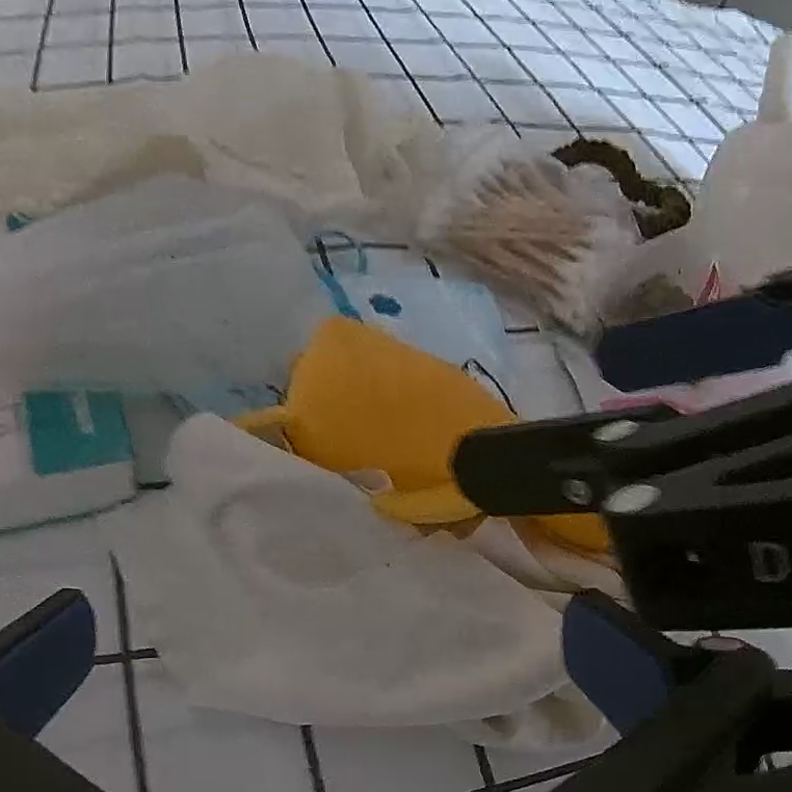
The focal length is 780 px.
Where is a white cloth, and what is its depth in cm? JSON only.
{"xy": [276, 594], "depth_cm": 17.1}
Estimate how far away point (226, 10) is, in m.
0.416
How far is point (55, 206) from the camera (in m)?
0.236
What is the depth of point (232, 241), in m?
0.217
